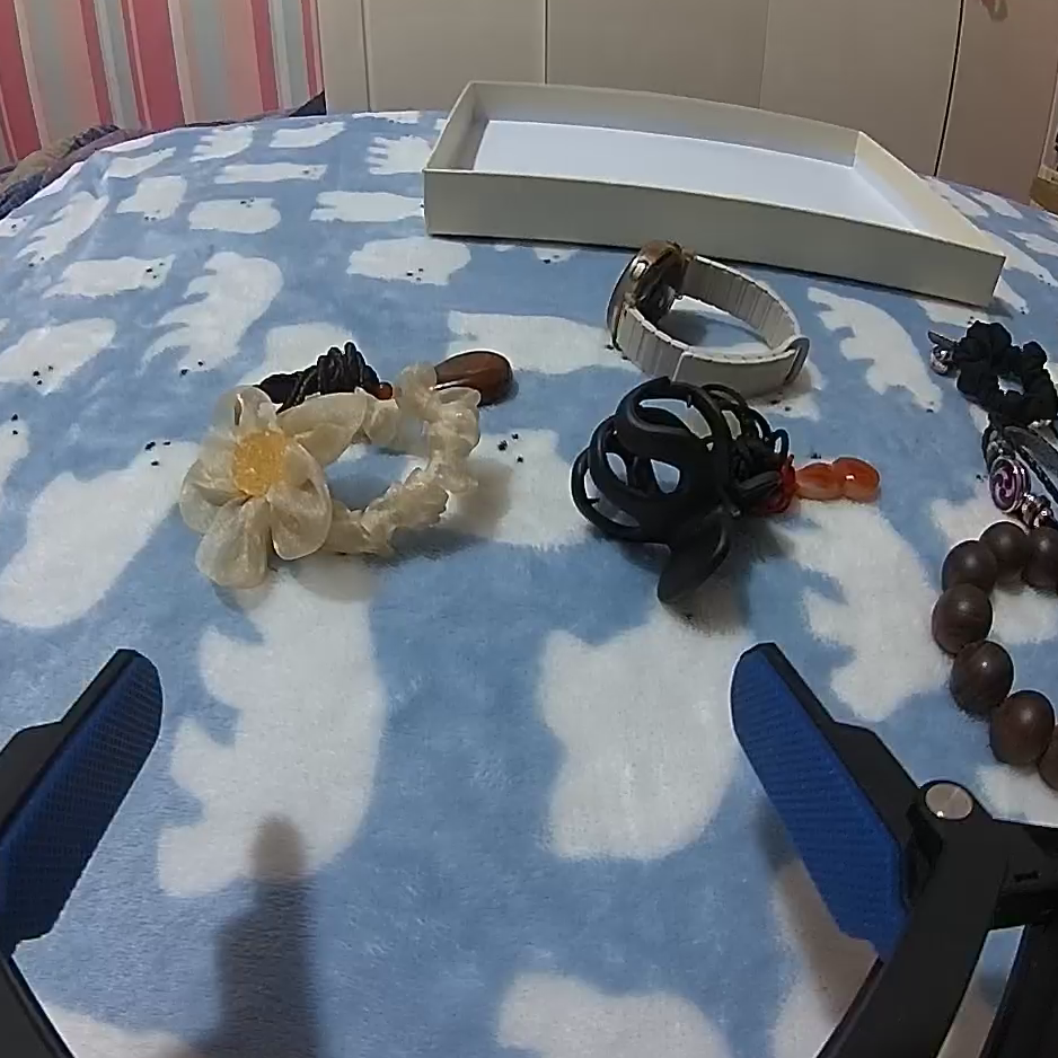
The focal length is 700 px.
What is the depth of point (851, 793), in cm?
6.9
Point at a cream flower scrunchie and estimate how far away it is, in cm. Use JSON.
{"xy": [257, 487], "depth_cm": 18.3}
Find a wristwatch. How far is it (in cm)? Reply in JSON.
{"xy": [664, 273], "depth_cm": 25.6}
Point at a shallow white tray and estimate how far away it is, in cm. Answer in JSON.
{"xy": [570, 156], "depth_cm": 43.5}
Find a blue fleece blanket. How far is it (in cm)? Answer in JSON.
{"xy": [444, 905], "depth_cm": 12.0}
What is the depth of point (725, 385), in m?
0.235
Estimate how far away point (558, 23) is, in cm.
100.5
